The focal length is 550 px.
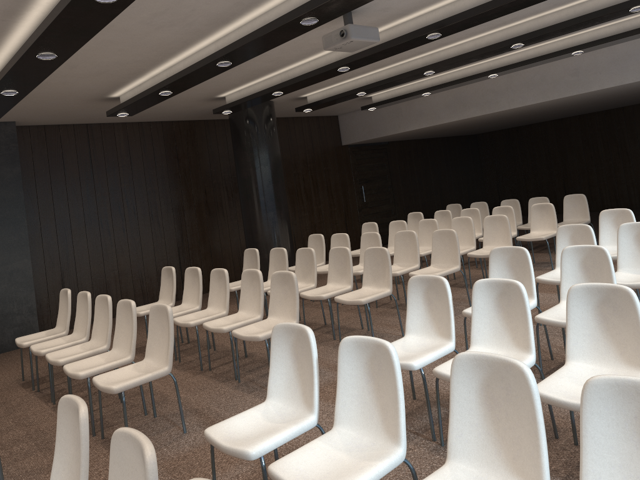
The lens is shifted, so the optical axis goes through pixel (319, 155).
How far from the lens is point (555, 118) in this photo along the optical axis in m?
13.8

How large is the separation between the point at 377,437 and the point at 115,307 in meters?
7.35

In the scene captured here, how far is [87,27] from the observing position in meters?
3.74

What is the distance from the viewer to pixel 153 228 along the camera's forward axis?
9.37m

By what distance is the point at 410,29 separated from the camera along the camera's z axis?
5.52 meters

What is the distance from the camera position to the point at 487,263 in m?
8.86

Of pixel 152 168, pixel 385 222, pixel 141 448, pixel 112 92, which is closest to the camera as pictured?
pixel 141 448

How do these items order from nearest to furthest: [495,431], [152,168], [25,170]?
[495,431]
[25,170]
[152,168]

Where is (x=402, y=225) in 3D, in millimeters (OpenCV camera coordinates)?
(1314, 1119, 8689)

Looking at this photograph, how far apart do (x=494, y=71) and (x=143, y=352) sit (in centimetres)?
617

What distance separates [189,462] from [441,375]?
172 centimetres

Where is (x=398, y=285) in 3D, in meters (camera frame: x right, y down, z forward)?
(1.16, 1.93, 8.08)

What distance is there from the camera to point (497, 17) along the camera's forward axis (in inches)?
197

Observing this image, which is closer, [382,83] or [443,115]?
[382,83]

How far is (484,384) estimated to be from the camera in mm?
2142

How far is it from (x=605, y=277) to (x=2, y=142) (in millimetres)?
7597

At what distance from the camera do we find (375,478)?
2191 mm

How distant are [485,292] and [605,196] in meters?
11.6

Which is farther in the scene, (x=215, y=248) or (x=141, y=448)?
(x=215, y=248)

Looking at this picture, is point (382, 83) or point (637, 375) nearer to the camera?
point (637, 375)

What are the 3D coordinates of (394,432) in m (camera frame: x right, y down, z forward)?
(0.32, 1.20, 2.38)

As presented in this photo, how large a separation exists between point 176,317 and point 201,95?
133 inches

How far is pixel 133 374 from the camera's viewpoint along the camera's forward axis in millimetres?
4032
